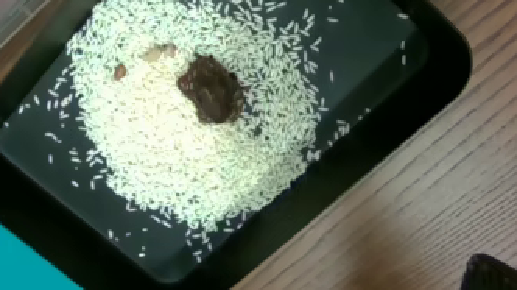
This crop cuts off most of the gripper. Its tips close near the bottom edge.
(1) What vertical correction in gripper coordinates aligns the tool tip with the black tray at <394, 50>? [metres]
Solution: 0.030 m down
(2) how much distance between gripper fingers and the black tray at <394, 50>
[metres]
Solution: 0.239 m
